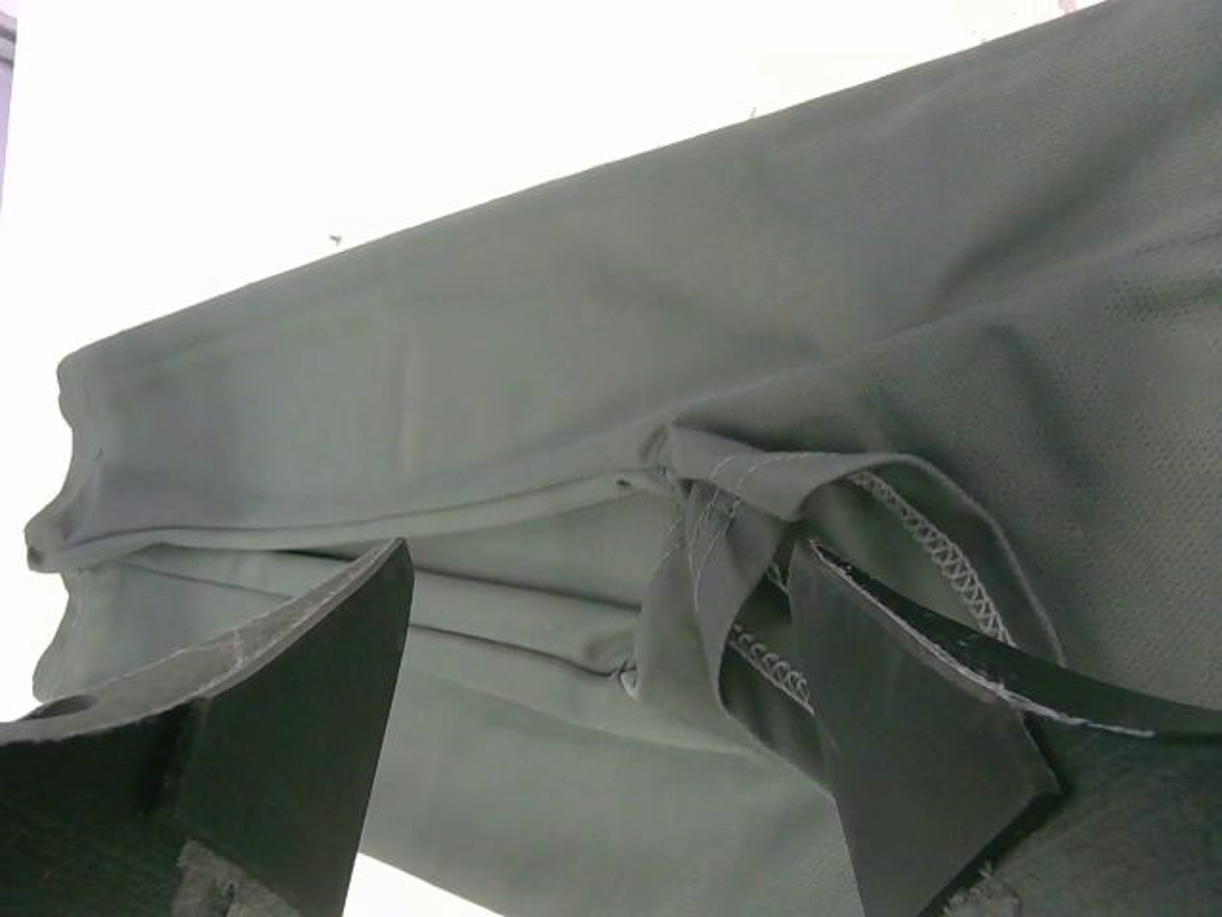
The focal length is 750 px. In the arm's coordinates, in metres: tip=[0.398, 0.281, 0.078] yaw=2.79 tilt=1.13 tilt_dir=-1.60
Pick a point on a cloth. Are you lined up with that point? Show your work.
Cloth: pixel (913, 300)
Spot straight below the gripper: (688, 567)
Gap right in the image ≈ 0.052 m
Gap up in the image ≈ 0.063 m
Image right, in the arm's axes = (cos(yaw), sin(yaw)) = (cos(2.79), sin(2.79)) = (-0.939, 0.344)
Image up, in the arm's axes = (-sin(yaw), cos(yaw)) = (-0.344, -0.939)
Move = gap right × image right + gap up × image up = 0.052 × (-0.939, 0.344) + 0.063 × (-0.344, -0.939) = (-0.070, -0.041) m
Target = tip + move = (0.398, 0.281) + (-0.070, -0.041) = (0.328, 0.240) m
Length of the move = √((-0.070)² + (-0.041)²) = 0.081 m
Lined up (within 0.02 m)? 0.081 ≥ 0.02, so no
